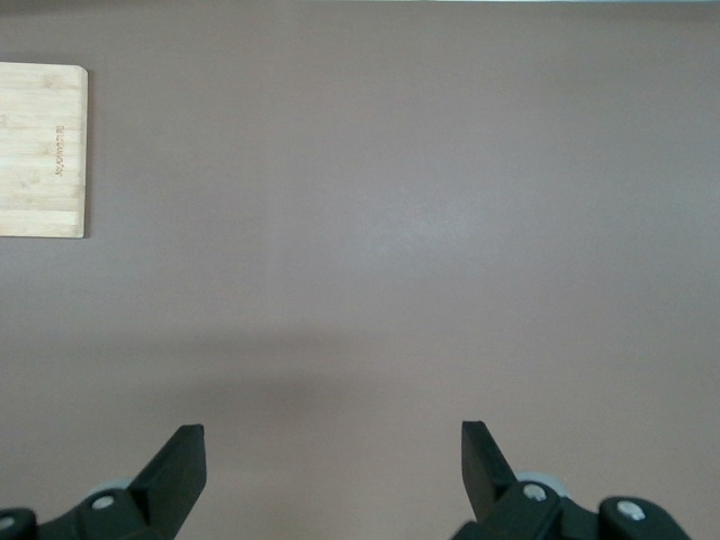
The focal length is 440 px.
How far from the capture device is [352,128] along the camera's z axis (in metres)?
0.622

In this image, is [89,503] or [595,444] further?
[595,444]

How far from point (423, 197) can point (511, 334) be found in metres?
0.236

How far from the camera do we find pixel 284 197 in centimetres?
62.1

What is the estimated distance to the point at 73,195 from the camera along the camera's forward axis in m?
0.600

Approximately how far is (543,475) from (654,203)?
43.1 cm

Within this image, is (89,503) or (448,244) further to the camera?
(448,244)

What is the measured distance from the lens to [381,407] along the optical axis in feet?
2.062

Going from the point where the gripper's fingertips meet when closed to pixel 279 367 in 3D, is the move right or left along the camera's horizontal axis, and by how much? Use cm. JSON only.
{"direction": "left", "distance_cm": 10.9}

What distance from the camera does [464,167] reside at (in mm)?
626

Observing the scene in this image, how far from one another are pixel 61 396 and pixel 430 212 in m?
0.592

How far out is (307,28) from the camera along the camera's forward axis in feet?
2.030

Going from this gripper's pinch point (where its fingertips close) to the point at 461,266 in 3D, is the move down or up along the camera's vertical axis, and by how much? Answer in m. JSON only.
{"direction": "up", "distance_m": 0.068}

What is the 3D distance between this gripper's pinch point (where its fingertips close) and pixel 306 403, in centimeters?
48.5

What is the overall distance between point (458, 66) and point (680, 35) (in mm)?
327

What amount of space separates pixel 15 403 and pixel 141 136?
1.385ft

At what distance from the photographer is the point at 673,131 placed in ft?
2.069

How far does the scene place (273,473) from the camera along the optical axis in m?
0.627

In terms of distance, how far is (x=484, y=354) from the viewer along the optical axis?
2.069 ft

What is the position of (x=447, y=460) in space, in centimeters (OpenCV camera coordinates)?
(12.3, 27.5, 63.1)

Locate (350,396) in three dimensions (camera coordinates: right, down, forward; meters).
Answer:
(-0.018, 0.180, 0.627)

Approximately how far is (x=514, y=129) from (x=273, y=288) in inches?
16.35

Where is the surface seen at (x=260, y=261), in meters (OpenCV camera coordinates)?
(-0.146, -0.015, 0.622)

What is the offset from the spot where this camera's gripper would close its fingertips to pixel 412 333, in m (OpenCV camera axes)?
(0.082, 0.029, 0.464)
